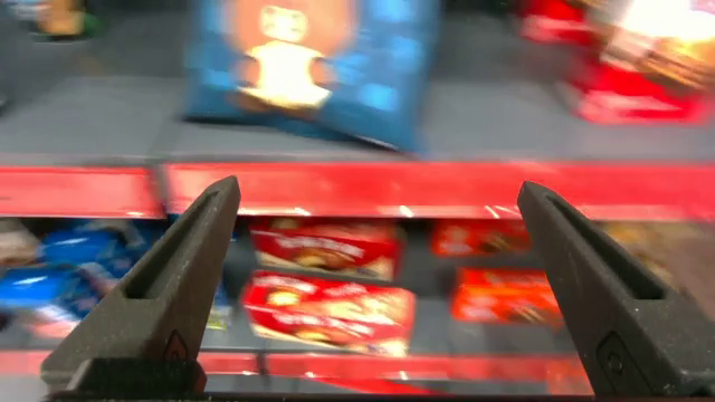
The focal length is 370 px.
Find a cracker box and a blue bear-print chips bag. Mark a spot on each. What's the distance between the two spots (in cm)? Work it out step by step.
Cracker box: at (351, 316), depth: about 49.2 cm
Blue bear-print chips bag: at (308, 67), depth: about 22.5 cm
Offset across the image: about 23.9 cm
Depth offset = 49.2 - 22.5 = 26.7 cm
Total distance = sqrt(offset across the image^2 + depth offset^2) = sqrt(23.9^2 + 26.7^2) = 35.8 cm
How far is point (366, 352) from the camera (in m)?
0.550
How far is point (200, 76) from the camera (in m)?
0.248
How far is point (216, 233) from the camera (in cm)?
9.9
